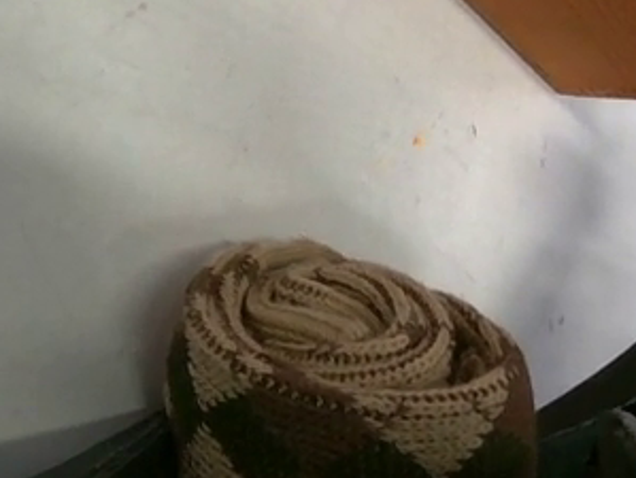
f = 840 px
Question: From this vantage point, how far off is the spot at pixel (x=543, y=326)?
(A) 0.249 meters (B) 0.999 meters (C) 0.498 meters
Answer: A

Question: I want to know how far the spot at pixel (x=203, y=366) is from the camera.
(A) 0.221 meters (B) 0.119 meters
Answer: B

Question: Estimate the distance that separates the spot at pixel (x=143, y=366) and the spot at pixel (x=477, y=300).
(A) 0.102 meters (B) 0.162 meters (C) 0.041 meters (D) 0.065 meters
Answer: A

